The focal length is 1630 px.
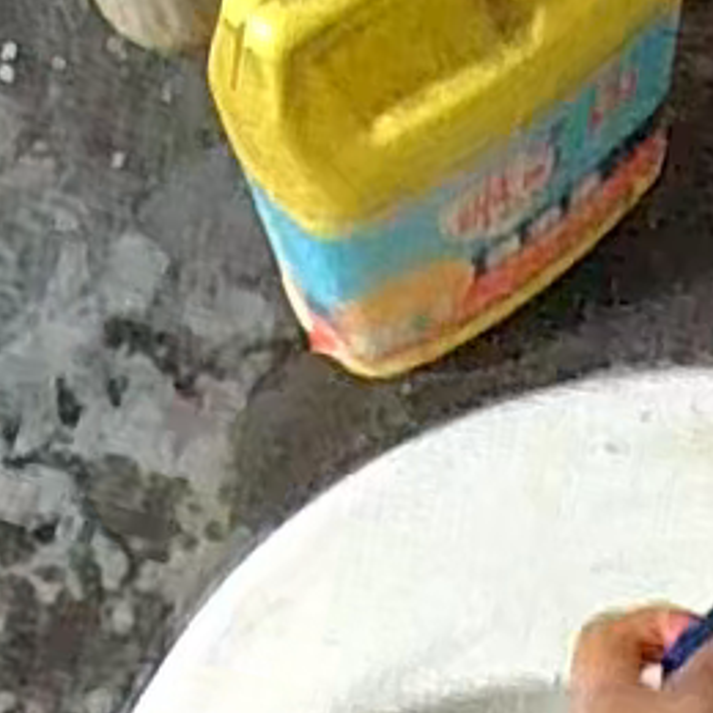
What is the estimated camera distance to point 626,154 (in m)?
0.54

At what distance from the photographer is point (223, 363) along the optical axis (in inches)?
23.78

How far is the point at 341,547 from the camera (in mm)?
560

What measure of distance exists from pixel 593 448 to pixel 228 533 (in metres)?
0.13

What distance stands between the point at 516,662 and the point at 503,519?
4.9 cm

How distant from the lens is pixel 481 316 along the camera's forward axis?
56.3cm

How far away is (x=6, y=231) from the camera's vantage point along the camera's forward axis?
24.82 inches

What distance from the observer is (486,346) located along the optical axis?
594mm

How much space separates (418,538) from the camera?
22.07 inches

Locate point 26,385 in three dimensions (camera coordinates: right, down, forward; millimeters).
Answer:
(-119, 11, 609)

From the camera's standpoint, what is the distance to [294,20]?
15.39 inches

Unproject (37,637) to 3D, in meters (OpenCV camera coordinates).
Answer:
(-0.109, 0.097, 0.578)

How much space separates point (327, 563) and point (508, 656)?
6.9 centimetres

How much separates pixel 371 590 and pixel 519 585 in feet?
0.17

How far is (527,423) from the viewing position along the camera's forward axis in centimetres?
56.8

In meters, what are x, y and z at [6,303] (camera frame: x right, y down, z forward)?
(-0.128, -0.020, 0.622)

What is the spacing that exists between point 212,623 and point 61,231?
16.7cm

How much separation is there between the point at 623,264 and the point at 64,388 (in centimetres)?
20.9
